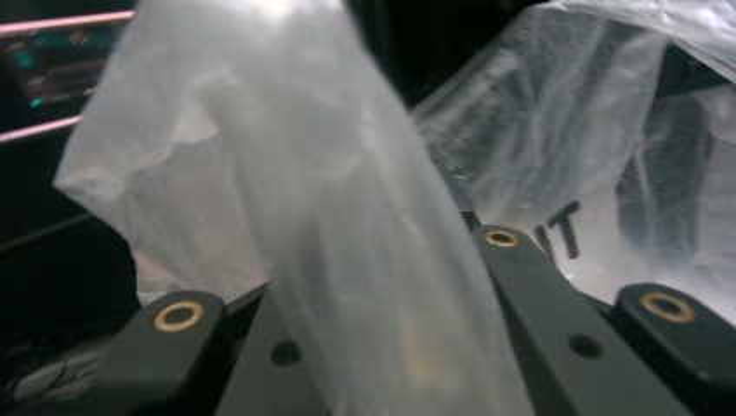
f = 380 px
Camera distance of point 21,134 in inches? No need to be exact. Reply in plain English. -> The depth of point 21,134 is 43 in.
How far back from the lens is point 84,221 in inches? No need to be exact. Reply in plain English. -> Along the camera's viewing axis, point 84,221 is 32 in out.
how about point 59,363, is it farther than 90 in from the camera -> No
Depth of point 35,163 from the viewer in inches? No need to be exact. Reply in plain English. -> Point 35,163 appears at a camera distance of 49 in.
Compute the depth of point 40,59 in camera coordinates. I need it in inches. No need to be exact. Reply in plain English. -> The distance from the camera to point 40,59 is 43 in.
